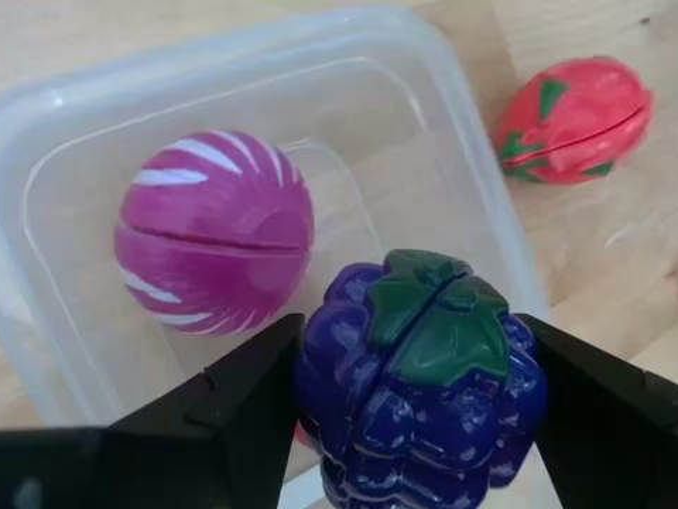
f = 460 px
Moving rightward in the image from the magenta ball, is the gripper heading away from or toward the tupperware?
away from
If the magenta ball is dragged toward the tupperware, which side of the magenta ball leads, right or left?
left
